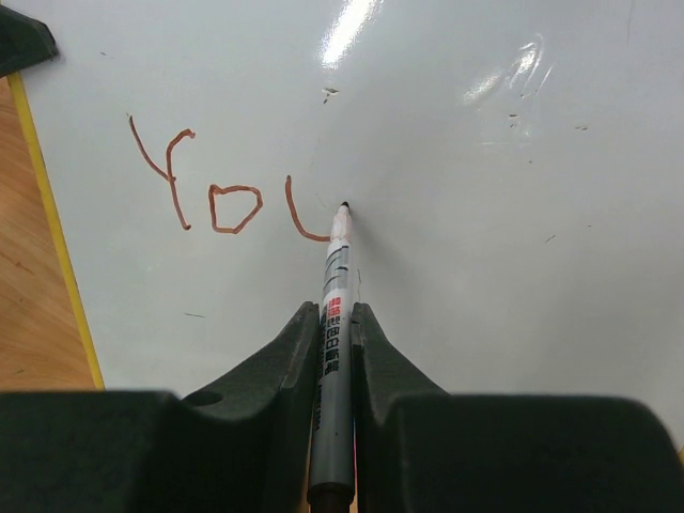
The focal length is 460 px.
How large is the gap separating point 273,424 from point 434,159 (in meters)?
0.146

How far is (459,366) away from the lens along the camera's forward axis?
24.1 cm

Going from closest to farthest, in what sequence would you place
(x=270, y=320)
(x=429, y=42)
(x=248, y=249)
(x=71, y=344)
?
(x=429, y=42) → (x=248, y=249) → (x=270, y=320) → (x=71, y=344)

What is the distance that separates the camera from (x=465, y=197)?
0.193 m

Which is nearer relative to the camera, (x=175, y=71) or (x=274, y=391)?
(x=274, y=391)

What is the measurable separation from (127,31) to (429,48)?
0.114 metres

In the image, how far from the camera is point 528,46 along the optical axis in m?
0.162

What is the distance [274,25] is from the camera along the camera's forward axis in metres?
0.168

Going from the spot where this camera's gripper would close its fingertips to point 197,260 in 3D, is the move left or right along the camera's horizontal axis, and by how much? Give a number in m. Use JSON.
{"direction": "left", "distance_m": 0.069}

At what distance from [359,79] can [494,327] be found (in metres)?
0.134

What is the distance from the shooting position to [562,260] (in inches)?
7.95

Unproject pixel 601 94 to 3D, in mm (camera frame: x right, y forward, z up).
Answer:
(97, 167, 60)

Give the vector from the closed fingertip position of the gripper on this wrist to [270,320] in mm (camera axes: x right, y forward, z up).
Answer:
(-35, 91, -14)

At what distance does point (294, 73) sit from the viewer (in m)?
0.176

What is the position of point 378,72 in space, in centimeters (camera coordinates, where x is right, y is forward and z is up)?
(1.4, 17.2, 7.0)

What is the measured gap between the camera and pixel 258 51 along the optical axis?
173 mm

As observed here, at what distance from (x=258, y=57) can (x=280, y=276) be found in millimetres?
99

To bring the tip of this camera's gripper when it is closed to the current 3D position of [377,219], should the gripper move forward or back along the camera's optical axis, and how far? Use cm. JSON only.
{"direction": "forward", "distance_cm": 5.4}

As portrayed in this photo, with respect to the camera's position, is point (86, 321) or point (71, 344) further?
point (71, 344)

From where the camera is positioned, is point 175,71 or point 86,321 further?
point 86,321

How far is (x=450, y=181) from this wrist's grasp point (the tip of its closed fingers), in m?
0.080

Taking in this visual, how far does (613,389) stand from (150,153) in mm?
255

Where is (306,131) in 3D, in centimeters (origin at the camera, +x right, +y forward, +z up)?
(-1.4, 18.7, 5.1)

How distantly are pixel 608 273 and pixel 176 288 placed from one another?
207 mm

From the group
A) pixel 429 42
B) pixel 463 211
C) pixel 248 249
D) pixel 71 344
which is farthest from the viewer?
pixel 71 344

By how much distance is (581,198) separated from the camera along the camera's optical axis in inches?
7.37

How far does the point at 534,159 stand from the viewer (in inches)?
7.15
